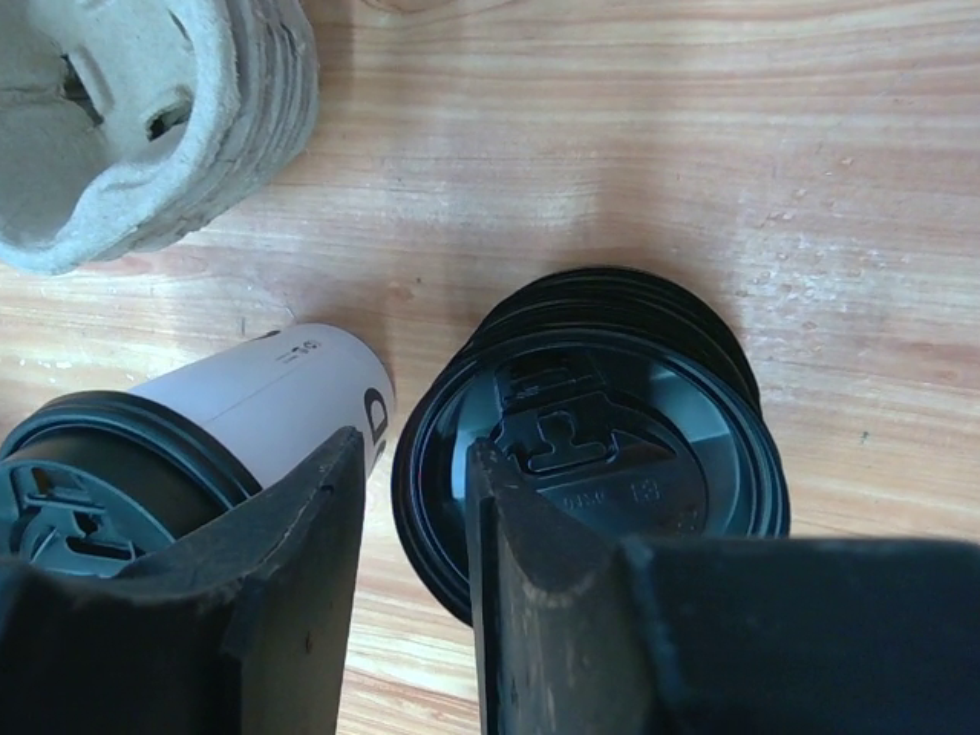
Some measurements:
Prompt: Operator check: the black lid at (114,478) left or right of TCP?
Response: Looks like left.

